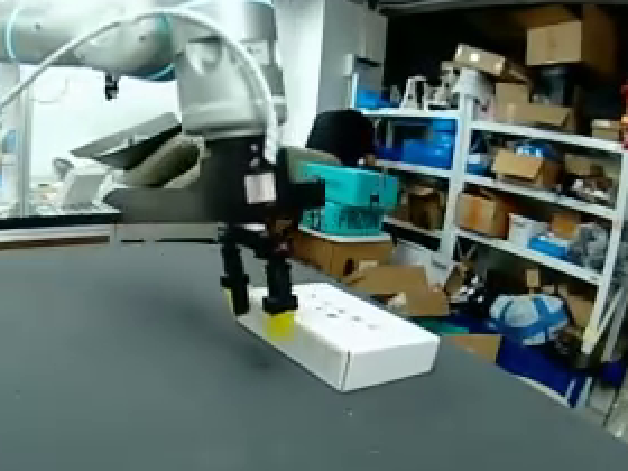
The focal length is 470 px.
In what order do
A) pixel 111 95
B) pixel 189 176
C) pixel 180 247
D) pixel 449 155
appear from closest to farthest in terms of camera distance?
pixel 180 247, pixel 111 95, pixel 189 176, pixel 449 155

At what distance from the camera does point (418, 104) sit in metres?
3.395

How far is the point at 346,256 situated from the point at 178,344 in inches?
69.98

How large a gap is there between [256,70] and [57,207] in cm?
142.9

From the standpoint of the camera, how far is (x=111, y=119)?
3.089 meters

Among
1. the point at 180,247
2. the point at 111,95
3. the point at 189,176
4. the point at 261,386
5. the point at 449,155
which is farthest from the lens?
the point at 449,155

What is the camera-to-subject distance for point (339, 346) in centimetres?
44.6

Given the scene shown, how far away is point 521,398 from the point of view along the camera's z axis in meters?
0.494

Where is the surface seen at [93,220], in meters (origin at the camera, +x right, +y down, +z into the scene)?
(-0.728, -0.068, 1.451)

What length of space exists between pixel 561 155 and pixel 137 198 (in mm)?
2371

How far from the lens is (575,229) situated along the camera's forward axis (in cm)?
245.6

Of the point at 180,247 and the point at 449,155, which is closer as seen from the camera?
the point at 180,247

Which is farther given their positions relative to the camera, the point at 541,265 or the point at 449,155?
the point at 449,155

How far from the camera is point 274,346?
0.527 m

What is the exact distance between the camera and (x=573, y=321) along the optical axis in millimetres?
2374

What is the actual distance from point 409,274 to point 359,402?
180.0 centimetres

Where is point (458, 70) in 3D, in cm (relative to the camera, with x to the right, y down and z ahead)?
(104.7, -119.1, 310.8)

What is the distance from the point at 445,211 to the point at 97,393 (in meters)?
3.031

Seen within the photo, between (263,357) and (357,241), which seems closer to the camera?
(263,357)

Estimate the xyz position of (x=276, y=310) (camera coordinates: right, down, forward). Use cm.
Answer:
(-3.3, 6.8, 42.1)

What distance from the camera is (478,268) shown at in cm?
303.3

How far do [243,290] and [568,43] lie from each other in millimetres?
2719

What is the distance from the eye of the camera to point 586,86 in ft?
8.163
